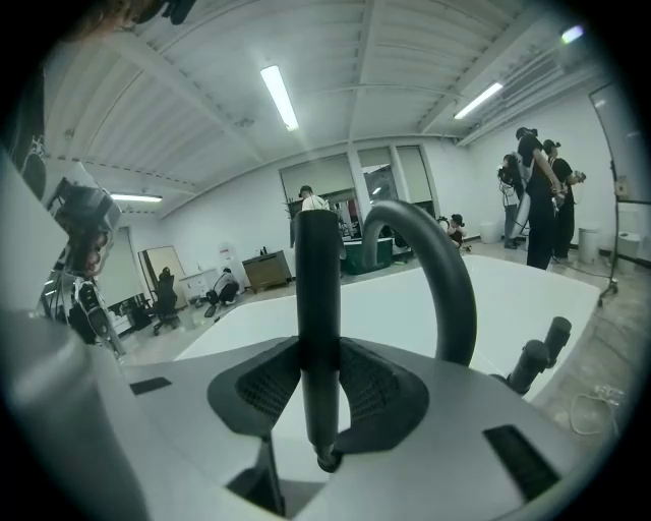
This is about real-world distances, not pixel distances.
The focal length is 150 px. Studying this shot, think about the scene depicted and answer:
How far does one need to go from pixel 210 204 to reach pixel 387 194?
13.566ft

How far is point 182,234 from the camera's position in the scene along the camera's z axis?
3.213 metres

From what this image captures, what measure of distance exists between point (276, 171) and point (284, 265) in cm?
204.1

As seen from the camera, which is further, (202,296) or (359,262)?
(202,296)

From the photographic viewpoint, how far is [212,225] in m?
3.177

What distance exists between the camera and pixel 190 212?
3.104m

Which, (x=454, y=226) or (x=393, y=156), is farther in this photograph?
(x=393, y=156)

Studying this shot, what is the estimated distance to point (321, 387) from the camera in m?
0.093

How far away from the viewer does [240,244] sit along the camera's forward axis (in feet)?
10.740

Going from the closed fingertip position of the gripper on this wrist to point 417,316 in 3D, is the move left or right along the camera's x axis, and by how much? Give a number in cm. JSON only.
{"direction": "right", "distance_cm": 45.3}

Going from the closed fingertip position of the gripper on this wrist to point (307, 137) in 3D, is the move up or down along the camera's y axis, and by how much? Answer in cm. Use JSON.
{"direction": "up", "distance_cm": 241.5}

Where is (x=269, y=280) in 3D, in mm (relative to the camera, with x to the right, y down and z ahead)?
(-1094, 358, 3012)

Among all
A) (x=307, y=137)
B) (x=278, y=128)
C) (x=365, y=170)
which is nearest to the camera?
(x=278, y=128)

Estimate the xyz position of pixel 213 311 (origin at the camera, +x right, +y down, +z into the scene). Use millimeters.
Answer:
(-1920, 859, 2288)

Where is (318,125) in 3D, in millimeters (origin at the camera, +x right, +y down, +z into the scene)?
(-72, -2397, 2161)

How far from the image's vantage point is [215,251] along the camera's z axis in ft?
10.818

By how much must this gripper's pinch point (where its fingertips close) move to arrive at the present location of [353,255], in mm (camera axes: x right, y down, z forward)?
(531, -170, 2506)

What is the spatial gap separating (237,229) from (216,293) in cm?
151.8

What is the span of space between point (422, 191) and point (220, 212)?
469.1cm

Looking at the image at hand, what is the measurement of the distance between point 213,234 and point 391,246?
394.2 centimetres

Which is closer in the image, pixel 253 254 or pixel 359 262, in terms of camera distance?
pixel 359 262

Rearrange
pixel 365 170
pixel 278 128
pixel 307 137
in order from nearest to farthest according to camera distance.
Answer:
pixel 278 128 < pixel 307 137 < pixel 365 170

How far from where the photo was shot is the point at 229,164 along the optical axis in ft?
8.339

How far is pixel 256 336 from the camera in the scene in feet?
1.994

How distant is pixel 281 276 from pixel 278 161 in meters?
2.464

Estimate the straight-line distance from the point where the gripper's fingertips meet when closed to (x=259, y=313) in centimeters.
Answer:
70.2

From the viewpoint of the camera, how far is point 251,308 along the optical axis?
73.9cm
